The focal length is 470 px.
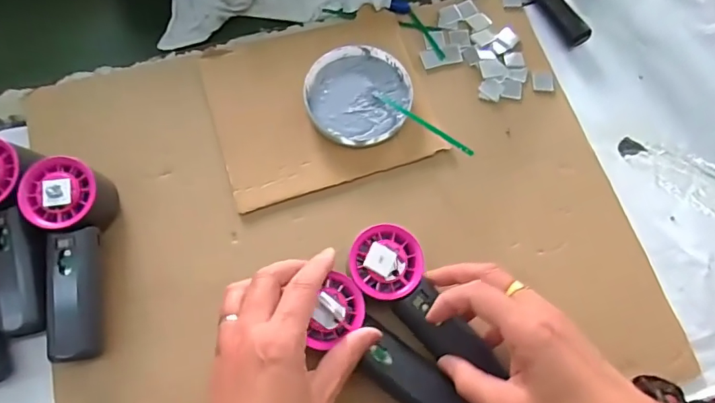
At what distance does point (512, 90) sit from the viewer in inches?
18.49

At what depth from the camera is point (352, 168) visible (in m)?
0.438

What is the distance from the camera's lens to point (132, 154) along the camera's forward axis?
1.424ft

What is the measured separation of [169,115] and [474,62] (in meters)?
0.305

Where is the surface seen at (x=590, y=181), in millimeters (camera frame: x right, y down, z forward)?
(220, -19, 445)

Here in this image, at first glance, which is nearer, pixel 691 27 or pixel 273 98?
pixel 273 98

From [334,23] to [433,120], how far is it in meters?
0.151

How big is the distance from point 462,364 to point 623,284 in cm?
18.1

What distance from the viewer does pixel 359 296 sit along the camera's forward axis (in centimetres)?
35.5

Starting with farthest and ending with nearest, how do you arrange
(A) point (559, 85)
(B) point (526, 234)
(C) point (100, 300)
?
(A) point (559, 85) → (B) point (526, 234) → (C) point (100, 300)

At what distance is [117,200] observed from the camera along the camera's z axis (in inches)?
16.42

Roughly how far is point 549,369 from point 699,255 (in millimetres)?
244

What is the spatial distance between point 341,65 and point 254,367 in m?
0.301

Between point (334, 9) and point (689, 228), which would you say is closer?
point (689, 228)

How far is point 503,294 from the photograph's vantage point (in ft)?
1.054

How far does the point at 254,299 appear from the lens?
1.021ft

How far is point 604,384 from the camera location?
0.288 m

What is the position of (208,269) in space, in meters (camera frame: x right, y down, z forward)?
(-0.128, 0.058, 0.405)

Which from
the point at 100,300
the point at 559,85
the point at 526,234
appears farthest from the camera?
the point at 559,85

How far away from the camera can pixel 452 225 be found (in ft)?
1.407

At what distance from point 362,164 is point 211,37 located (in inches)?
8.29

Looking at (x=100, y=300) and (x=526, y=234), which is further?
(x=526, y=234)

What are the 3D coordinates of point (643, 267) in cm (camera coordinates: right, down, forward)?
(25.5, 5.9, 42.0)
